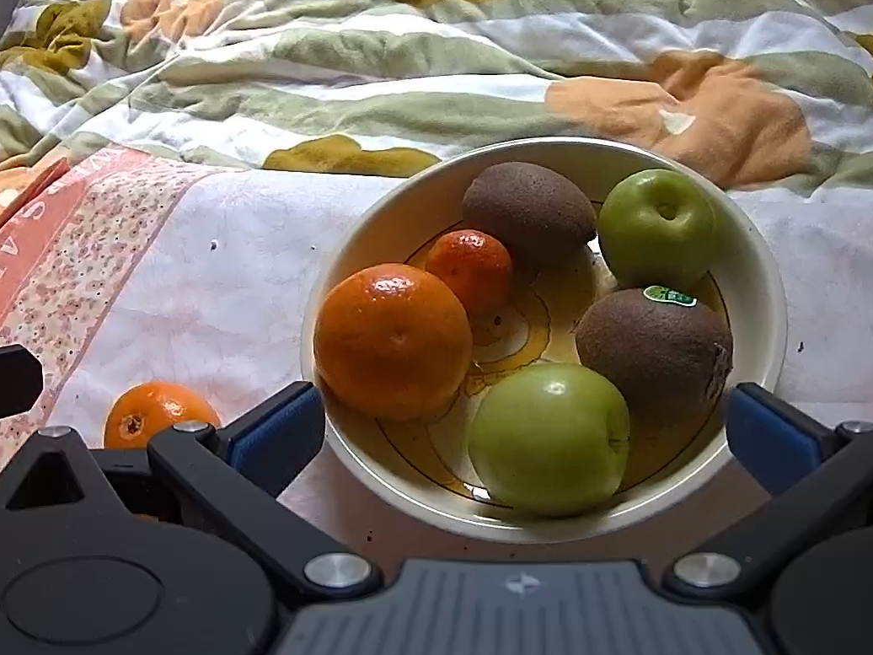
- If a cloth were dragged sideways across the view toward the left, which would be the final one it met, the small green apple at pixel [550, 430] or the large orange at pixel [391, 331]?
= the large orange
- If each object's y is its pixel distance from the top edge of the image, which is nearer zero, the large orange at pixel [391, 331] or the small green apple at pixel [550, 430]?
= the large orange
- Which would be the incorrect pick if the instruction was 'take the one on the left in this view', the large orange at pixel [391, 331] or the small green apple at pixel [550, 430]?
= the small green apple
